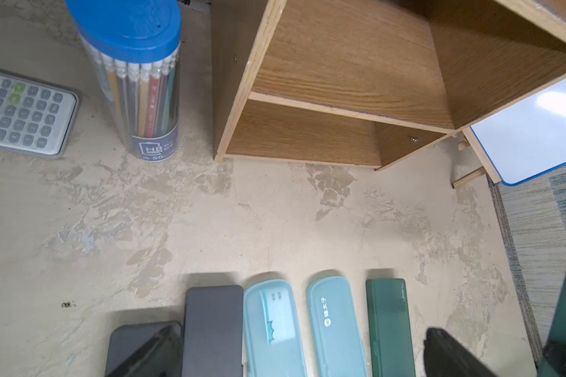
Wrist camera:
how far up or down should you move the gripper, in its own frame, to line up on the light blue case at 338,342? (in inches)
Down by 10 inches

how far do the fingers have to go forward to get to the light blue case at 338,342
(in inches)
7 inches

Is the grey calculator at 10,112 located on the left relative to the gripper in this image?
Yes

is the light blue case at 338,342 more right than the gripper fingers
Yes

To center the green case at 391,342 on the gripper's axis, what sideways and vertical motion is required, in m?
Right by 0.14 meters / down by 0.29 meters

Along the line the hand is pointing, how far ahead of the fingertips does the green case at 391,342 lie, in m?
0.20 meters

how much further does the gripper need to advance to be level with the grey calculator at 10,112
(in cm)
23 centimeters

